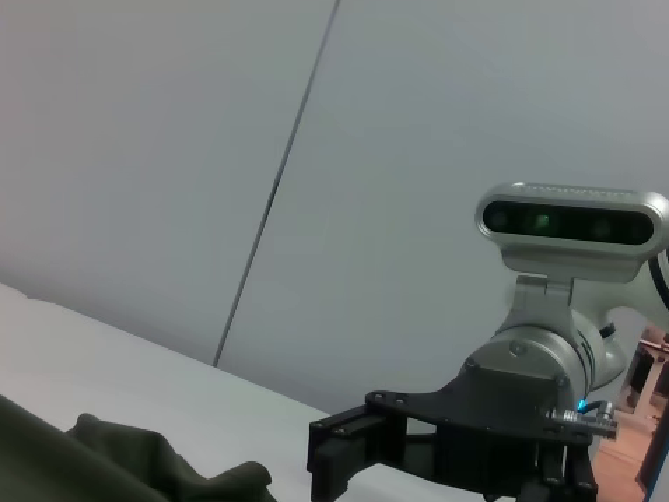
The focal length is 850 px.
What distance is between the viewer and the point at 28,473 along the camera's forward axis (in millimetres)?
442

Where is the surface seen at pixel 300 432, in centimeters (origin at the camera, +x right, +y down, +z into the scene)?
(-2.9, 15.4, 71.7)

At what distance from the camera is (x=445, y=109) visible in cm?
81.0

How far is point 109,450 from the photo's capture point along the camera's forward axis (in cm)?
46.4

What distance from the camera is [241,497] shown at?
1.523ft

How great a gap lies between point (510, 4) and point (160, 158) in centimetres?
37.0

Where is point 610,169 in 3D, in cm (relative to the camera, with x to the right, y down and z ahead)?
(25.0, -7.3, 78.5)

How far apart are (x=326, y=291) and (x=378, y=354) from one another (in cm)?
7.9

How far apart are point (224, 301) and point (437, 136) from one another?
266mm

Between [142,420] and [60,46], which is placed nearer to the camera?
[142,420]

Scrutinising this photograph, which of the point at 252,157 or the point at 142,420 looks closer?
the point at 142,420

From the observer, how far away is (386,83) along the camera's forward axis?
32.27 inches

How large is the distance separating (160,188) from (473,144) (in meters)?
0.32

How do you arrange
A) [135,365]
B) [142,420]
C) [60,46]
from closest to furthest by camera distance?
[142,420] → [135,365] → [60,46]

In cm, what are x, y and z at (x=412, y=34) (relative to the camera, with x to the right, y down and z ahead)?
(7.3, -20.5, 81.4)

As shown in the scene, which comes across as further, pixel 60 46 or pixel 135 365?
pixel 60 46

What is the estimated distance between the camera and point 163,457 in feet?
1.54

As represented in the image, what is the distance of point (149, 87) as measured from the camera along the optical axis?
86.6 cm

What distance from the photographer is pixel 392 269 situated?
32.42 inches

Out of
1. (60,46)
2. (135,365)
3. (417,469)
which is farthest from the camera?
(60,46)

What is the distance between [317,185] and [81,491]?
17.98 inches

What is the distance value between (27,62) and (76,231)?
184 mm

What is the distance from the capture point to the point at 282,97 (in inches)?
33.07
